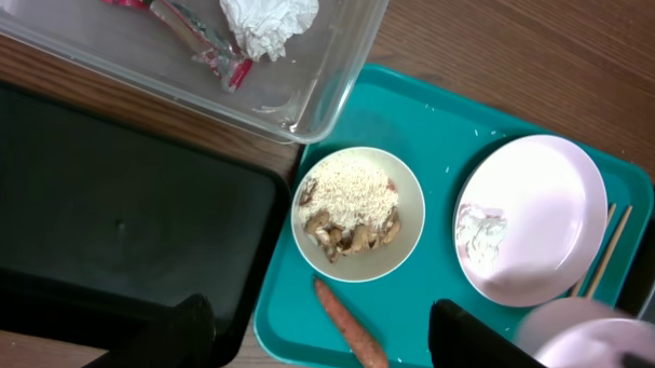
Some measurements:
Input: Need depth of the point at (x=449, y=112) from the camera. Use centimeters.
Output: 36 cm
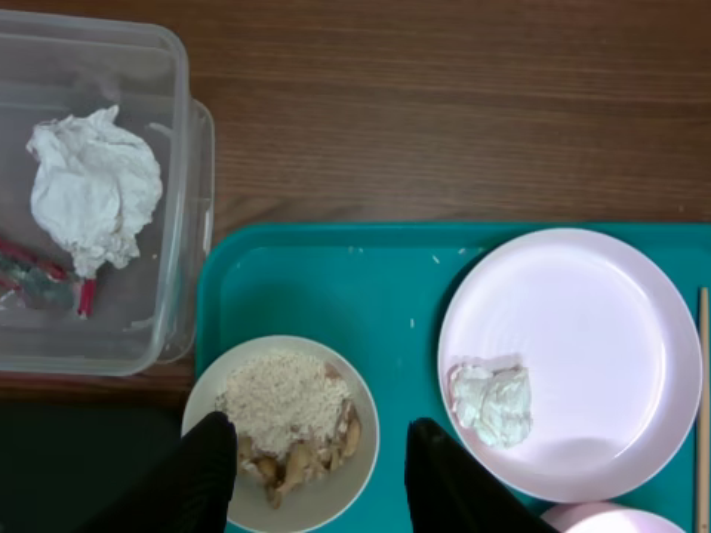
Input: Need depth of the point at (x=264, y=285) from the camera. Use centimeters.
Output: 34 cm
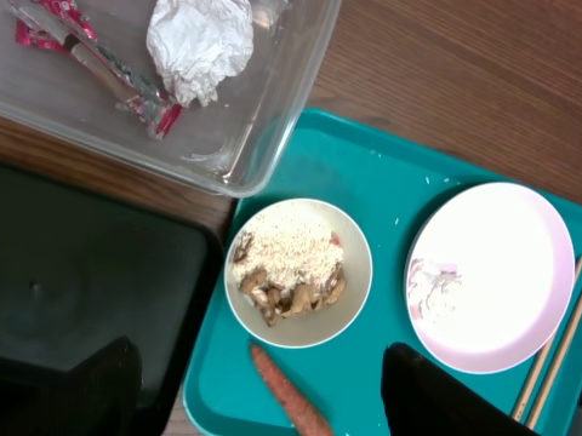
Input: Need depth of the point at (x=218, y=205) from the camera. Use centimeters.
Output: 33 cm
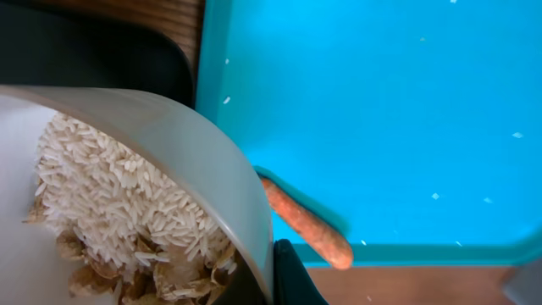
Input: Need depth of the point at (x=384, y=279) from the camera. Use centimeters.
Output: 32 cm
